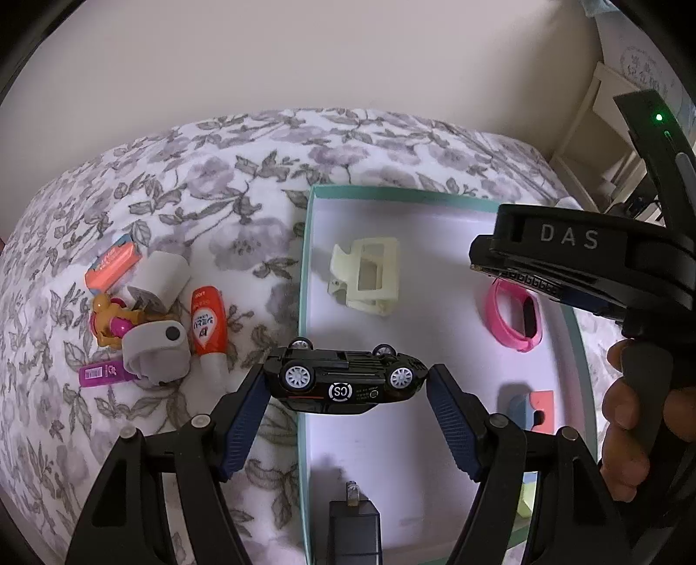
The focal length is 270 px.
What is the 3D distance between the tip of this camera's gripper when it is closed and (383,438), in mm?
64

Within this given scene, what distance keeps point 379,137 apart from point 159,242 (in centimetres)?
29.9

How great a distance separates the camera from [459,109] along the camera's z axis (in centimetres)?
35.8

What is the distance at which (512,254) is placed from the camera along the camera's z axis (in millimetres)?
82

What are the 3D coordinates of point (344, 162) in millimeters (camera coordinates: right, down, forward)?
(-2, -154, 274)

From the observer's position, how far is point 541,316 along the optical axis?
0.202 m

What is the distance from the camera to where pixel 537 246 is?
74 millimetres

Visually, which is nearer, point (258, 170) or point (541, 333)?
point (541, 333)

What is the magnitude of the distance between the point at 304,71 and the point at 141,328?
0.417m

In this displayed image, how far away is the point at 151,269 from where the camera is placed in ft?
0.561

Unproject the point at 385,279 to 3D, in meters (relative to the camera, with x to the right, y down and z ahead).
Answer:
(0.025, -0.013, 0.172)

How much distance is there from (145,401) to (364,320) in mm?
183

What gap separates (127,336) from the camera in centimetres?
12.9

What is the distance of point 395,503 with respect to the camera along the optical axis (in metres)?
0.133

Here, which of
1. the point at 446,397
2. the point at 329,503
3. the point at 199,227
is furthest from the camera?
the point at 199,227

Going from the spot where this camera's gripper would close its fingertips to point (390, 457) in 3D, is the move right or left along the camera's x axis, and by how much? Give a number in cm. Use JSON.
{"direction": "right", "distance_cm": 2.8}

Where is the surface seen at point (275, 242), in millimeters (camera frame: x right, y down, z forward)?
(-62, -48, 221)

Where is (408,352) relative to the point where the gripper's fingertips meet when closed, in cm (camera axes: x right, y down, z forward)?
(4.3, 0.3, 5.1)

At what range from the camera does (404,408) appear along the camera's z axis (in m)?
0.163

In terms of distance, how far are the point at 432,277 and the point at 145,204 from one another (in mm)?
327

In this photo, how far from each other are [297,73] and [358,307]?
38.7 centimetres

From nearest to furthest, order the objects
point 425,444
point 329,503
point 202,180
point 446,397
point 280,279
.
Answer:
1. point 446,397
2. point 329,503
3. point 425,444
4. point 280,279
5. point 202,180

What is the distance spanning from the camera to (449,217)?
0.243 metres

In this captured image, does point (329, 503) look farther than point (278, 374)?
Yes

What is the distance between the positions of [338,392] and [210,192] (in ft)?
0.835

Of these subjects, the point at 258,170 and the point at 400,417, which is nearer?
the point at 400,417

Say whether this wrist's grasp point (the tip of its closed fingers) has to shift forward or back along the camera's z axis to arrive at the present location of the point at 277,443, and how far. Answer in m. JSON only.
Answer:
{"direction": "forward", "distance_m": 0.019}
